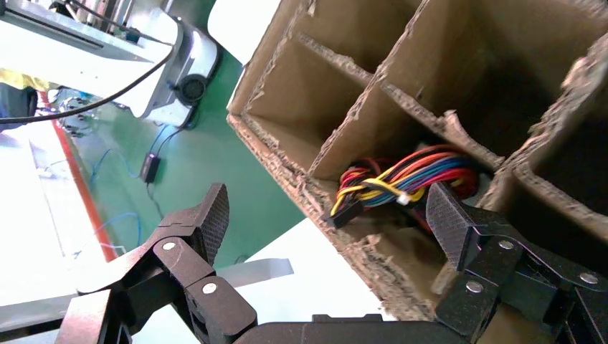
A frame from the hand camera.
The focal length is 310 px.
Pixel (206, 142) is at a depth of 77.6 in.
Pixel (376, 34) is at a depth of 12.3 in.
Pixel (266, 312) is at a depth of 33.0 in.
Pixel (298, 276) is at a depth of 39.1 in.
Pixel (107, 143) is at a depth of 116.1 in.
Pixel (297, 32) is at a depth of 10.2 in.
